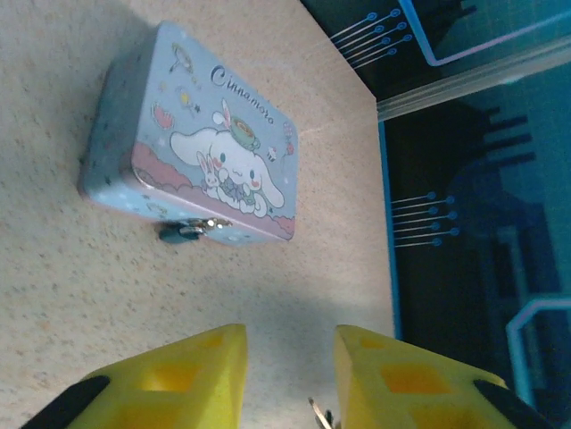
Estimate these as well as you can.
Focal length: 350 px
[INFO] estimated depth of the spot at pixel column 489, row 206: 72.7 cm
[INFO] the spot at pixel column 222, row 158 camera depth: 27.1 cm
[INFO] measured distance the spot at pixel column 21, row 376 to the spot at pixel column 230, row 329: 20.1 cm
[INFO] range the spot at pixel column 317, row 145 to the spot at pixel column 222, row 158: 32.1 cm
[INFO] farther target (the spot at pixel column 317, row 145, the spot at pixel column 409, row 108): the spot at pixel column 409, row 108
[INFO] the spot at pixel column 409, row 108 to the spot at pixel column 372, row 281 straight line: 46.9 cm
